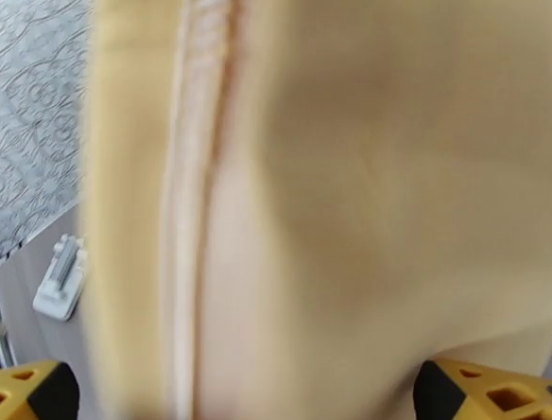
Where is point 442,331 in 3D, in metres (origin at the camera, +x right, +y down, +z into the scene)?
(0.043, 0.031, 0.092)

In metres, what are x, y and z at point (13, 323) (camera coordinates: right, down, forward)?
(-0.347, 0.156, 0.427)

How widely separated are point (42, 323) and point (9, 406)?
0.44 metres

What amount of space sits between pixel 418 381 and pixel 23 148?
1.972ft

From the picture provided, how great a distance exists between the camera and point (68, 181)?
589mm

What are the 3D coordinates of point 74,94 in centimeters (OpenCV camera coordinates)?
(-29.8, -17.0, 51.6)

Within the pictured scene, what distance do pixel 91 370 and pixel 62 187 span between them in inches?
13.22

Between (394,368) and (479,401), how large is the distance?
0.03 meters

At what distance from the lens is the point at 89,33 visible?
47.6 cm

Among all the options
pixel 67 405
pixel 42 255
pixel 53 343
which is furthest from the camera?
pixel 42 255

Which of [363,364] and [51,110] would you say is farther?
[51,110]

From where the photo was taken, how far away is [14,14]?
1.262 ft

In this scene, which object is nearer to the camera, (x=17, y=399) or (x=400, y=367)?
(x=17, y=399)

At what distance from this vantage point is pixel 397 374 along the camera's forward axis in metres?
0.09

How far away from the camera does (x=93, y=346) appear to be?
1.288 ft

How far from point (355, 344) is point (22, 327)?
0.50 metres

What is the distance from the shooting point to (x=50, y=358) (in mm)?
390

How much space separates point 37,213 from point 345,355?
25.40 inches

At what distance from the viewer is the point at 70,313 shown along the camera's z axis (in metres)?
0.41

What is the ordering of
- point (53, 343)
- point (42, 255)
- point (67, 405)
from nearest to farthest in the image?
point (67, 405) → point (53, 343) → point (42, 255)

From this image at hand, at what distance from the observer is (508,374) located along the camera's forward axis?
0.08 meters

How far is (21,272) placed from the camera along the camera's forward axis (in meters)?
0.47
